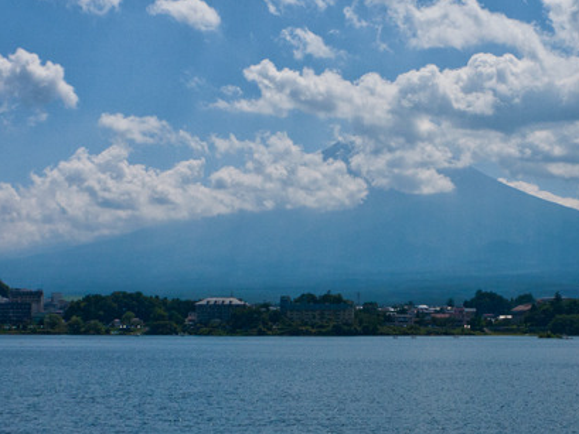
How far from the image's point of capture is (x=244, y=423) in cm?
6967

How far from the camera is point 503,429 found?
64.8 meters

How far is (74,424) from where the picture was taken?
7025cm

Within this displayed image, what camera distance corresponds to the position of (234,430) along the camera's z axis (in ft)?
215

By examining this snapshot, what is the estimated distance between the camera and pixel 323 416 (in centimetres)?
7351

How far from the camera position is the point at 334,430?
212 ft
